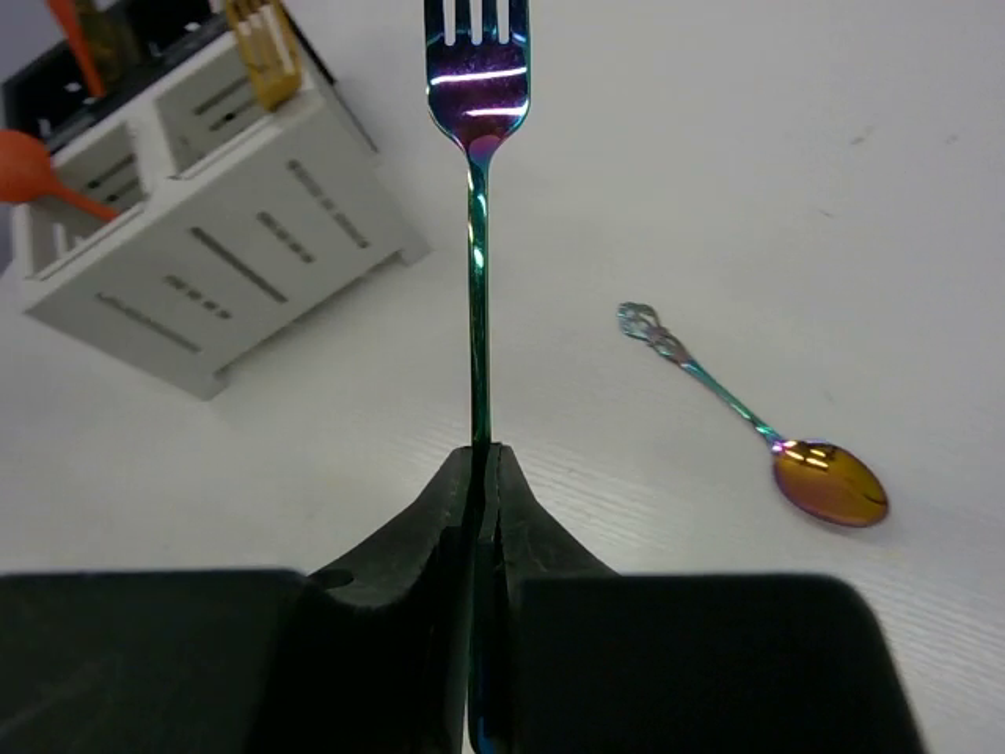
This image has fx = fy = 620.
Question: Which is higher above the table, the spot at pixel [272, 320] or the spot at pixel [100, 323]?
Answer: The spot at pixel [100, 323] is higher.

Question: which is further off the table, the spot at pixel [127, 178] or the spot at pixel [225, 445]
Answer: The spot at pixel [127, 178] is higher.

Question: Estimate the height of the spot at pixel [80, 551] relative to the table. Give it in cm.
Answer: Its height is 0.0 cm.

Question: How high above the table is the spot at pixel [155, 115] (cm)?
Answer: It's 13.0 cm up.

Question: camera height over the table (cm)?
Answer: It's 31.2 cm up.

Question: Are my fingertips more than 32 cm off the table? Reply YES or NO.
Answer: NO

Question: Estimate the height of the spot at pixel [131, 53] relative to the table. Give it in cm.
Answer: It's 12.8 cm up.

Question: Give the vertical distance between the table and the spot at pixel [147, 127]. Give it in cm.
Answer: It's 13.1 cm up.

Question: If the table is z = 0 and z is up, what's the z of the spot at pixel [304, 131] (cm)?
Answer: It's 12.2 cm up.

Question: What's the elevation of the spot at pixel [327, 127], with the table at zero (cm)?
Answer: It's 11.7 cm up.

